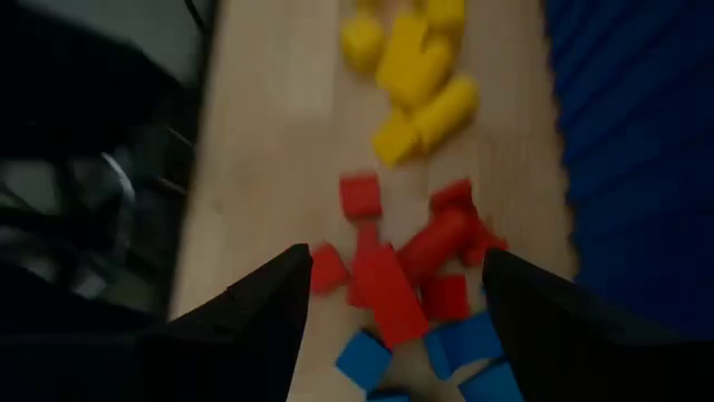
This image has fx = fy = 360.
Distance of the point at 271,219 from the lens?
Around 12.1 in.
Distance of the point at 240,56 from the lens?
Around 14.1 in.
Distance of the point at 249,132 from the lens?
Around 13.0 in.
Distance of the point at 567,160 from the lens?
Around 11.6 in.
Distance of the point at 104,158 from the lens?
Around 12.0 in.
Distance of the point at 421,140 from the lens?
Around 11.5 in.
